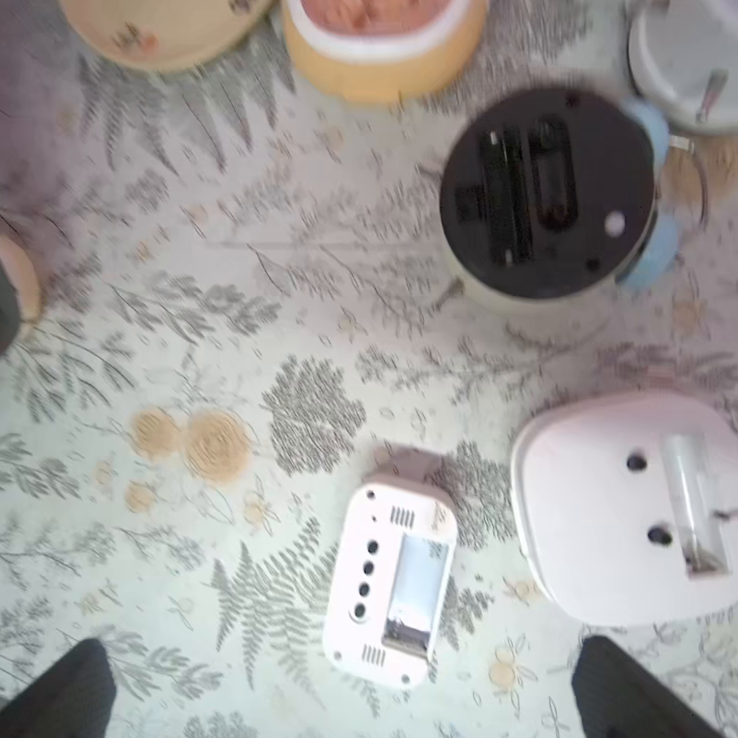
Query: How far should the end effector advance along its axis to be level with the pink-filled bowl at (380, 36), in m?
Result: About 0.217 m.
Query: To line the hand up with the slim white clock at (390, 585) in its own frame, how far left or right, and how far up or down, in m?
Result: The in-plane displacement from the gripper axis to the slim white clock at (390, 585) amounts to 0.021 m right and 0.095 m down.
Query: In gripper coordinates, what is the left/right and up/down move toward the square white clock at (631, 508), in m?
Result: It's 0.122 m right and 0.045 m down.
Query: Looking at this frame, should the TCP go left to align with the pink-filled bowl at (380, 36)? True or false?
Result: false
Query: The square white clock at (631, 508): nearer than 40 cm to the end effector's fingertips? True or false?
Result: true
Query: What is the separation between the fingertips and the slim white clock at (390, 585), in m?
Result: That's about 0.147 m.
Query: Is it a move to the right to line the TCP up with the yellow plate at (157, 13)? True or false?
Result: false
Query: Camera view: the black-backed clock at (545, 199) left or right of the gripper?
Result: Easy: right.
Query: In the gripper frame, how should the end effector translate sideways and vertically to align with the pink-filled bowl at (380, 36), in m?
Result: The gripper should go 0.015 m right and 0.129 m up.
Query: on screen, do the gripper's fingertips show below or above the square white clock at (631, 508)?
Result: The gripper's fingertips appear below the square white clock at (631, 508) in the picture.
